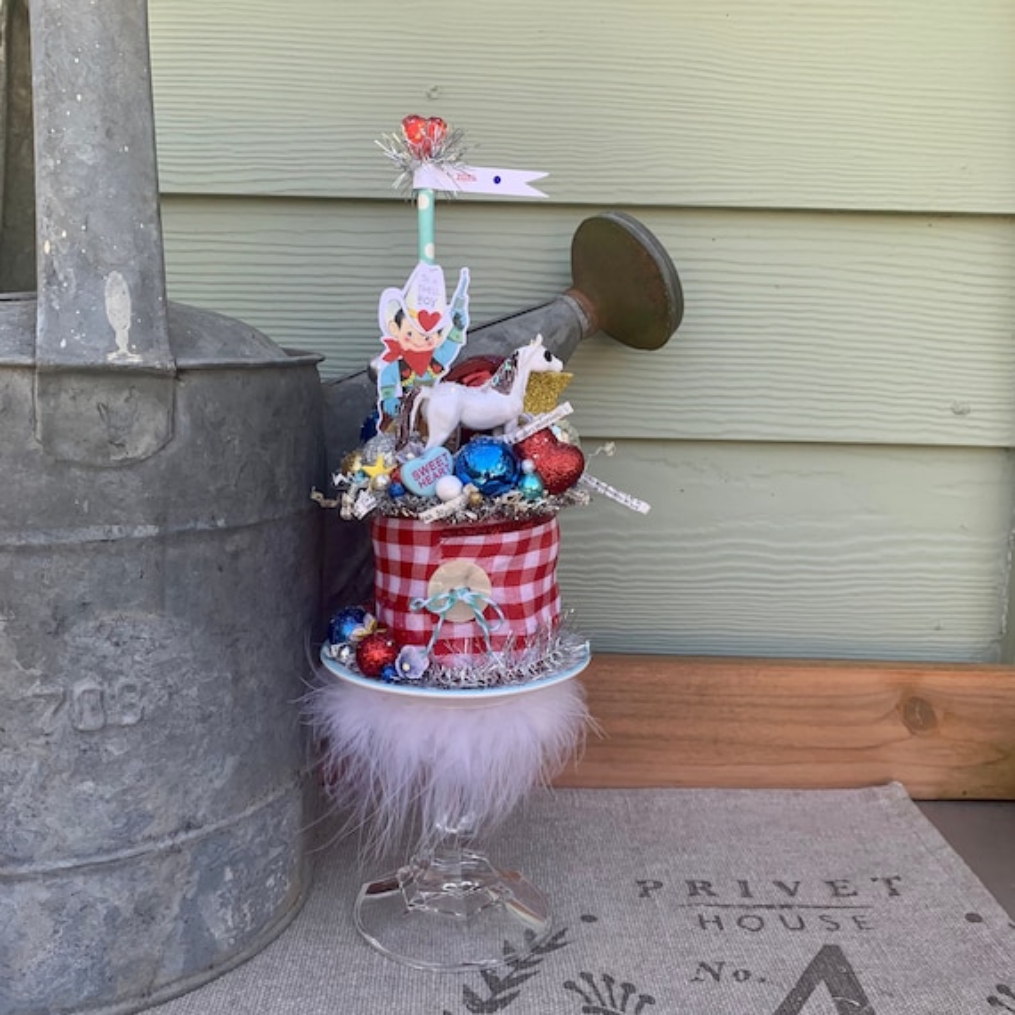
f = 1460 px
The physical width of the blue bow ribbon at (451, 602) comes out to 37 mm.
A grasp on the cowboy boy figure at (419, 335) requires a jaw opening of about 35 mm.
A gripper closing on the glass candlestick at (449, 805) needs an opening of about 97 mm.
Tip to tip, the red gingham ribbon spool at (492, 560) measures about 70 mm.
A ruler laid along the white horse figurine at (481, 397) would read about 64 mm.
